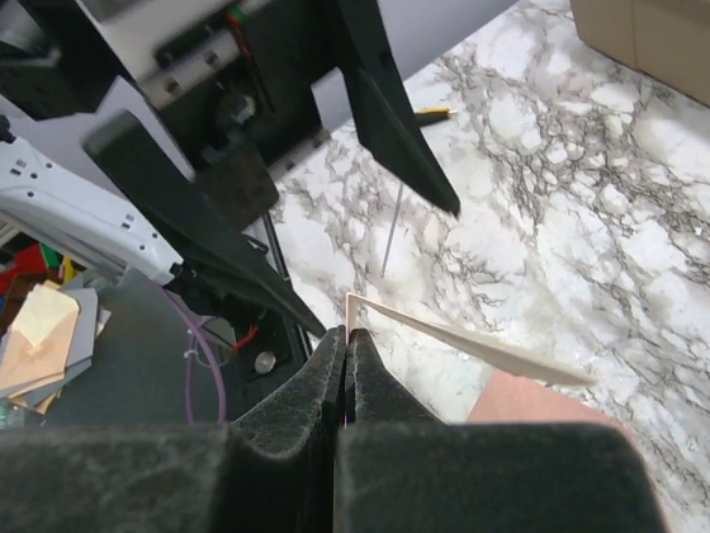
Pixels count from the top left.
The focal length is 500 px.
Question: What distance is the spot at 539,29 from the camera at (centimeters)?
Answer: roughly 68.0 cm

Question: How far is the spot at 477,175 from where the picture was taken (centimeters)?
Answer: roughly 60.4 cm

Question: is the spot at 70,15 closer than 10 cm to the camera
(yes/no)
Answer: no

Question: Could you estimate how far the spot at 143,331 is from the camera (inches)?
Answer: roughly 30.1 in

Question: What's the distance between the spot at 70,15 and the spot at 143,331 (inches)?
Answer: roughly 23.3 in

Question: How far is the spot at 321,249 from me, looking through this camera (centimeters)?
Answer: roughly 67.3 cm

